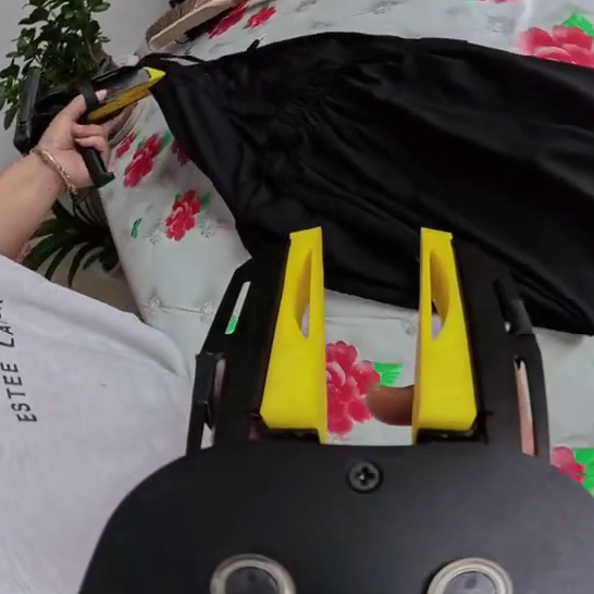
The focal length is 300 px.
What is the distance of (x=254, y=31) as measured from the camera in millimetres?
469

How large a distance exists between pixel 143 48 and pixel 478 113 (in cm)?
117.9

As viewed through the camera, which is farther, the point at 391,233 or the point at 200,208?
the point at 200,208

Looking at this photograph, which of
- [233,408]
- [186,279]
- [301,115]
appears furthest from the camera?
[186,279]

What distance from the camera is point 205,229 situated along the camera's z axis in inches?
15.78

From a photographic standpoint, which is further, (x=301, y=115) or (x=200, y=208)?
(x=200, y=208)

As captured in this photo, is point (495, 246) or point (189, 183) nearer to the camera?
point (495, 246)

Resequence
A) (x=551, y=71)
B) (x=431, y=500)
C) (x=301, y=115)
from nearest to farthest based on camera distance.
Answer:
(x=431, y=500) → (x=551, y=71) → (x=301, y=115)

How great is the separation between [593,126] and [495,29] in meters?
0.184

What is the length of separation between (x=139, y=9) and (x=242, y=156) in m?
1.022

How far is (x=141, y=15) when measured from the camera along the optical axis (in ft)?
2.398

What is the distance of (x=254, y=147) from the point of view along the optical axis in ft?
1.161

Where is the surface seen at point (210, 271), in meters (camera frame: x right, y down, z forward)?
(-0.107, -0.029, 0.376)

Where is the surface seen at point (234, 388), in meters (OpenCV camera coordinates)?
(-0.015, 0.022, 0.074)

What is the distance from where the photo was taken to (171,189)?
47.3 centimetres

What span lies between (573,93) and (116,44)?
1.318 meters

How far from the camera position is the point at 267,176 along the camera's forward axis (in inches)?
13.16

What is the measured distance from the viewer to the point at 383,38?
0.919 feet

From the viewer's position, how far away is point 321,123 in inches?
12.08

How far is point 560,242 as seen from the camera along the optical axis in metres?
0.172

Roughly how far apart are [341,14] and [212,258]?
1.411ft

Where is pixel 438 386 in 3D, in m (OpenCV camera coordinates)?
(0.031, 0.022, 0.064)

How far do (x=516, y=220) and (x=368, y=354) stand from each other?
16.5cm
